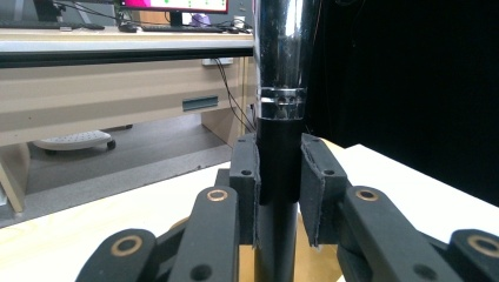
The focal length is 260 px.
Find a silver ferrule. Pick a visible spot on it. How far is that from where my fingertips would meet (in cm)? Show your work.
Where the fingertips would meet: pixel (271, 157), depth: about 11.4 cm
Silver ferrule: pixel (285, 17), depth: about 8.1 cm
Forward = object depth - fingertip depth = 8.1 - 11.4 = -3.3 cm
Right of the fingertips: about 0.2 cm
Down from the fingertips: about -4.7 cm
Distance = sqrt(forward^2 + right^2 + down^2) = sqrt((-3.3)^2 + 0.2^2 + (-4.7)^2) = 5.7 cm
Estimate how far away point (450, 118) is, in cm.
99.8
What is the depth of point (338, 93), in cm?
143.7
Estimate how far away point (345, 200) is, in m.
0.071
